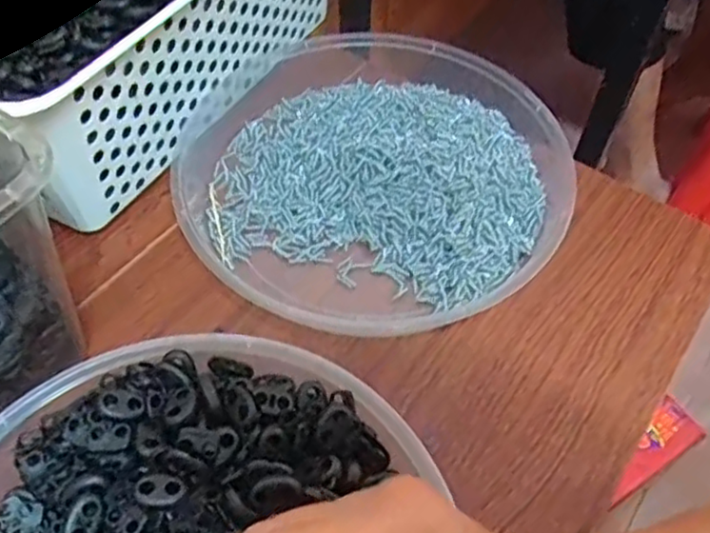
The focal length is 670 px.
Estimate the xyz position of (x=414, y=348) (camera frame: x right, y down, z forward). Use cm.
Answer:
(3.3, 4.6, 37.2)

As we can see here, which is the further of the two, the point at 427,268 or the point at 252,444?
the point at 427,268

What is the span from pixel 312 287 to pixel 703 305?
0.23 metres

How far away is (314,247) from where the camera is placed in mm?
402

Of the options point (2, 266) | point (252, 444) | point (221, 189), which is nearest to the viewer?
point (252, 444)

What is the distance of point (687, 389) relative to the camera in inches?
43.13

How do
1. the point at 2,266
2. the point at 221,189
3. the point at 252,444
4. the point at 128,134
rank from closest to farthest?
the point at 252,444
the point at 2,266
the point at 128,134
the point at 221,189

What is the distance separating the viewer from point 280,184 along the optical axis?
420 mm

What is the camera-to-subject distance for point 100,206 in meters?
0.39

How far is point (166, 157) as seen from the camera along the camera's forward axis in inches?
16.55

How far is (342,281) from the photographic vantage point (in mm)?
390

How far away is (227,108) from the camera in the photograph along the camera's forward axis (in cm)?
46.2

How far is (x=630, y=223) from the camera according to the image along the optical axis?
421 mm

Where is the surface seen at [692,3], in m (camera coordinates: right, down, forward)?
(0.635, -0.495, 1.263)

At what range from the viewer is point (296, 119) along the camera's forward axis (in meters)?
0.46

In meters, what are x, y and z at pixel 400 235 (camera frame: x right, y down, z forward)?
(0.027, -0.018, 0.397)

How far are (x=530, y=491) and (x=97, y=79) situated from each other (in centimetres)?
29.4

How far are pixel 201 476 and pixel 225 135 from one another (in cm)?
25.2

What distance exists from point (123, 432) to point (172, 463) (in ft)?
0.09

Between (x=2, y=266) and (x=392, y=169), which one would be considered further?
(x=392, y=169)

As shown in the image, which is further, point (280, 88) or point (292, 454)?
point (280, 88)

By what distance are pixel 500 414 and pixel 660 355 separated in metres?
0.10

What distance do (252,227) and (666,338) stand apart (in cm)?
24.8
